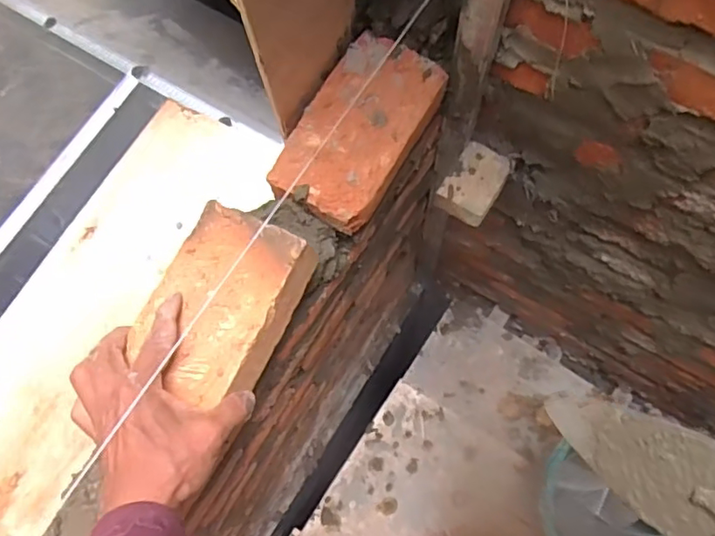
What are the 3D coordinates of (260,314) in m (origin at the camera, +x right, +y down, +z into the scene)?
(-0.074, 0.036, 0.446)

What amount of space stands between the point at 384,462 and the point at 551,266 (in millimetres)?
514

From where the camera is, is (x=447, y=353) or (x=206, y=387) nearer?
(x=206, y=387)

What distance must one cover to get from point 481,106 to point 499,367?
0.709 m

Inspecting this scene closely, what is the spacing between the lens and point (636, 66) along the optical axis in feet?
1.511

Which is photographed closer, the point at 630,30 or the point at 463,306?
the point at 630,30

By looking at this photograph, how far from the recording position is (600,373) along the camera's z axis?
1.171 meters

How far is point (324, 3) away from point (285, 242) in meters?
0.218

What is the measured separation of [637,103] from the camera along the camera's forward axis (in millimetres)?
495

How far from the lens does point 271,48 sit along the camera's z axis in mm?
458

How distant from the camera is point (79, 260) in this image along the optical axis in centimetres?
114.0

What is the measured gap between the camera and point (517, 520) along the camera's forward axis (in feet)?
3.752

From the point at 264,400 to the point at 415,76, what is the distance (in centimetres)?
36.6

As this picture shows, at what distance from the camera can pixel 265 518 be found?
1.112 m

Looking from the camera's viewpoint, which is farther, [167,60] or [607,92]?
[167,60]

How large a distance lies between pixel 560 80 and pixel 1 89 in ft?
4.060

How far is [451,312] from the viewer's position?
4.001ft

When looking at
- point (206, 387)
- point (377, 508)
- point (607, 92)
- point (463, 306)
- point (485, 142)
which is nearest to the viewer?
point (206, 387)

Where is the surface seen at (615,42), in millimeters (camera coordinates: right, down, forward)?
(203, -177, 452)

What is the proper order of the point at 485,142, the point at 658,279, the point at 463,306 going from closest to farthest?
the point at 485,142
the point at 658,279
the point at 463,306

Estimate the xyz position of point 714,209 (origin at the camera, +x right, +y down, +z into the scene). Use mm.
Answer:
(346, -56, 558)

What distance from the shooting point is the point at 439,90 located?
55.9cm

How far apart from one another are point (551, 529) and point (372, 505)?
332 millimetres
